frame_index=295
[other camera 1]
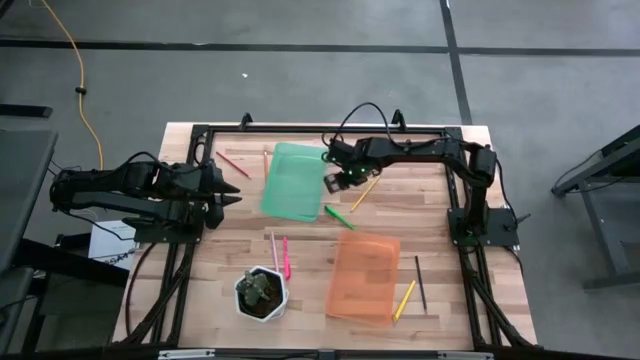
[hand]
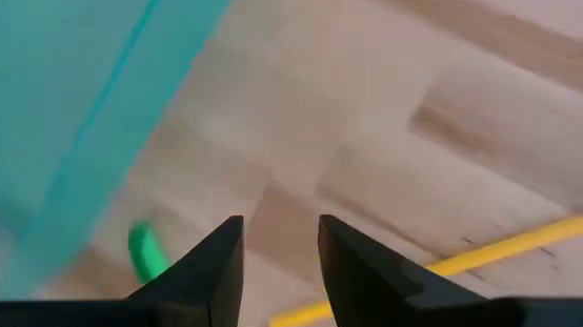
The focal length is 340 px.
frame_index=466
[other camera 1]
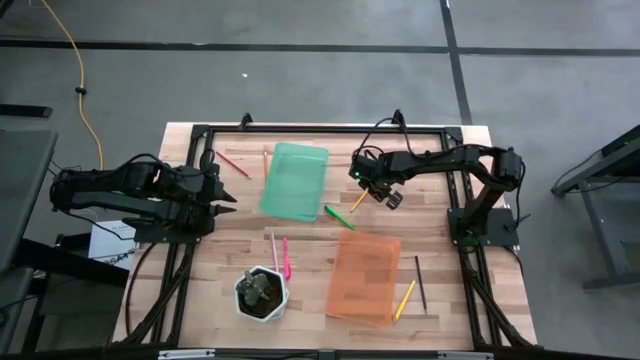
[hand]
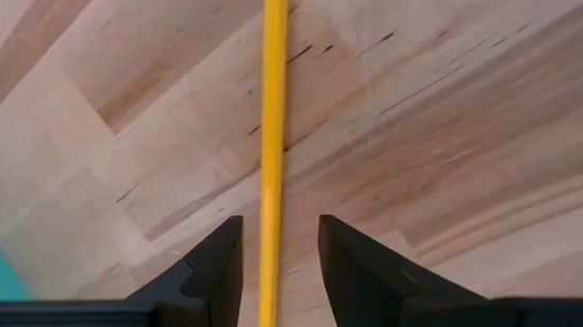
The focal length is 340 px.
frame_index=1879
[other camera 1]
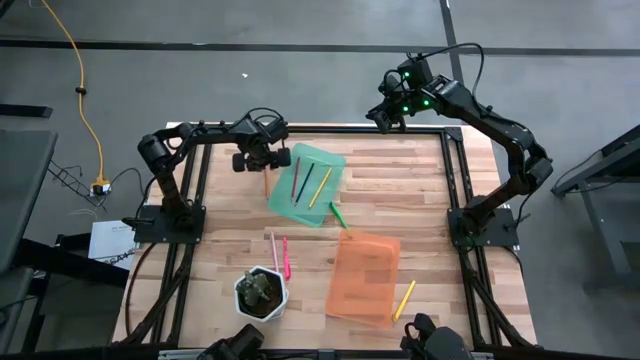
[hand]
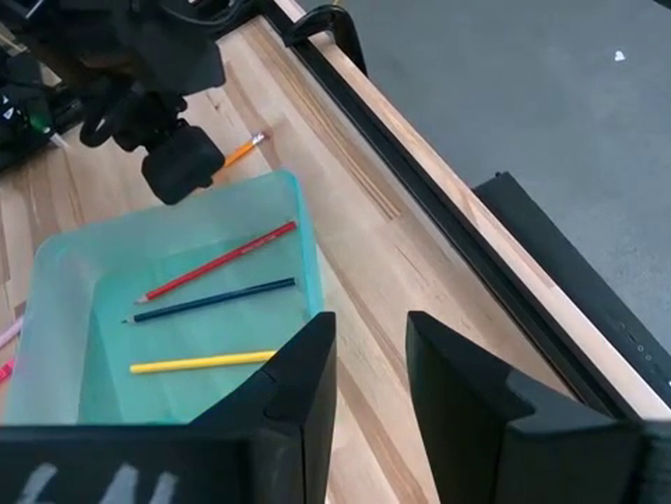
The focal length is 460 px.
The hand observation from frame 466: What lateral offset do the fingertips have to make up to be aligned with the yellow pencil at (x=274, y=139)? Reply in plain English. 0.1 inches to the left, approximately.
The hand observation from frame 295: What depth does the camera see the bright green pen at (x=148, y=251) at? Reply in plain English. It's roughly 7.3 inches from the lens.
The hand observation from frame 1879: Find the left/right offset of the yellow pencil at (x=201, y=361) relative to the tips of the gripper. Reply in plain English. Probably 5.0 inches to the left.
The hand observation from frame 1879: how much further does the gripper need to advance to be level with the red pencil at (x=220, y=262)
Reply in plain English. 12.4 inches or so.
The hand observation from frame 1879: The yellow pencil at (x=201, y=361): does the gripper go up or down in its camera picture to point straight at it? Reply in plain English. Down from the camera's view.
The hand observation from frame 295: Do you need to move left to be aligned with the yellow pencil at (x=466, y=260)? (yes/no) No
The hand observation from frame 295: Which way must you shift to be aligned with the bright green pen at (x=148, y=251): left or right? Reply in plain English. Pretty sure it's left.
